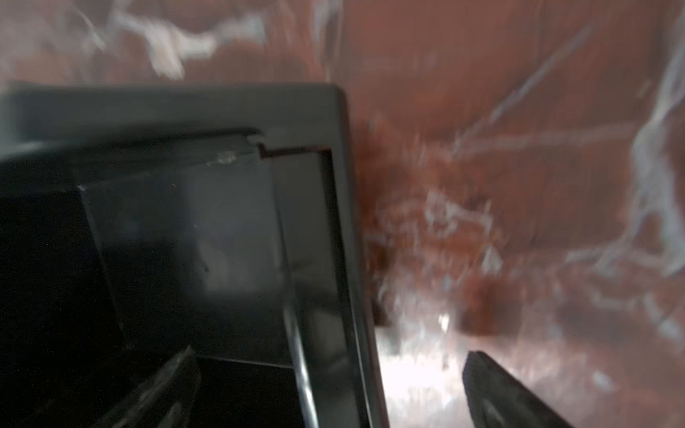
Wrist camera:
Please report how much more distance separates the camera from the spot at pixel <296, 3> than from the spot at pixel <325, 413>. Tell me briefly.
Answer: Looks like 0.8 inches.
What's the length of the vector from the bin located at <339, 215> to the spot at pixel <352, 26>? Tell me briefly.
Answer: Straight line: 2.7 inches.
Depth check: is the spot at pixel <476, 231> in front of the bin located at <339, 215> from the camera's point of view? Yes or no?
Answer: no
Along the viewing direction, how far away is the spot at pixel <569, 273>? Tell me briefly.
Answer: 3.8 inches from the camera.
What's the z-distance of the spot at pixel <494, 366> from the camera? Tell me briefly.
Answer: Roughly 3.4 inches.
